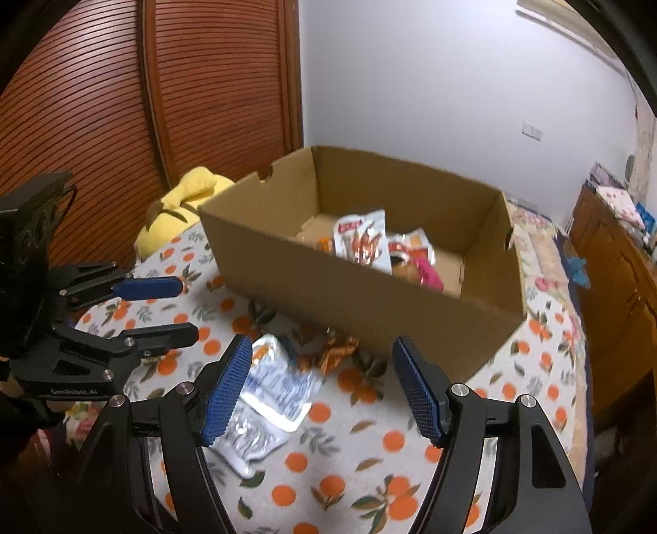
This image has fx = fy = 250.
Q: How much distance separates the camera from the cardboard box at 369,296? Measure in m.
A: About 0.186 m.
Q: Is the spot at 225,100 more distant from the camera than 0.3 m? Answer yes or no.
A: Yes.
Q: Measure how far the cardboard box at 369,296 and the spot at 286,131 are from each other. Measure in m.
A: About 1.270 m.
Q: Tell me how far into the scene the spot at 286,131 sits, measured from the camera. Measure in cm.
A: About 118.0 cm.
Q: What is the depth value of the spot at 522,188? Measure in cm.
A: About 148.5 cm.
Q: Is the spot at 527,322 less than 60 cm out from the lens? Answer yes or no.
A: Yes.
